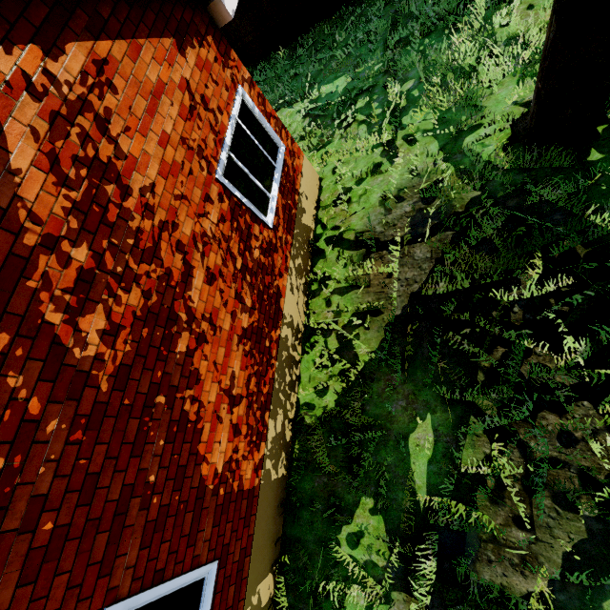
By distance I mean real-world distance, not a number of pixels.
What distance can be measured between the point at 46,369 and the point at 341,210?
5.93 meters

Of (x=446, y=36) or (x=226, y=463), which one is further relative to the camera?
(x=446, y=36)

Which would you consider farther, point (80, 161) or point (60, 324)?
point (80, 161)

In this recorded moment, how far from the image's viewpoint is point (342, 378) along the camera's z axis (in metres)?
5.46

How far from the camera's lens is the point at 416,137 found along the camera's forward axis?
258 inches

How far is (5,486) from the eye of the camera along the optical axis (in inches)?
91.0

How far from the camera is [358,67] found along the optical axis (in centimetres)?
838

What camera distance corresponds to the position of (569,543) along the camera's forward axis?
11.2ft

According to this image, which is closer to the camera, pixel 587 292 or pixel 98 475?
pixel 98 475

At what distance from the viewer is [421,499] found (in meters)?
4.19

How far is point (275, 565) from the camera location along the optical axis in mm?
4871

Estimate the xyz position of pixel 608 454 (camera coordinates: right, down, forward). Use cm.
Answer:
(350, 172, 352)

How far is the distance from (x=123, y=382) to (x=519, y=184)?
6.45 m

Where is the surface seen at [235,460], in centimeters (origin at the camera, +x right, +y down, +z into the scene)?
(-99, 222, 435)

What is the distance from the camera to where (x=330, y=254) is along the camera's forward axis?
663 centimetres

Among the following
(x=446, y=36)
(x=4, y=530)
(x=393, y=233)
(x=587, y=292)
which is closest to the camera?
(x=4, y=530)

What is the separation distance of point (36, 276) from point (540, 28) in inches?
359

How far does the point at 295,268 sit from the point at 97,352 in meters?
3.97

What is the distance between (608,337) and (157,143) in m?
6.15

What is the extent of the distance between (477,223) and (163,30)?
17.8 ft

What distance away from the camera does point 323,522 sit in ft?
15.8

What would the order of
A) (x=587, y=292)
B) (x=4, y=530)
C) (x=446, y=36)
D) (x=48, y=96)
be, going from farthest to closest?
(x=446, y=36)
(x=587, y=292)
(x=48, y=96)
(x=4, y=530)

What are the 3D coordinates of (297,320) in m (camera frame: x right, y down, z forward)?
(-0.14, 0.32, 6.14)
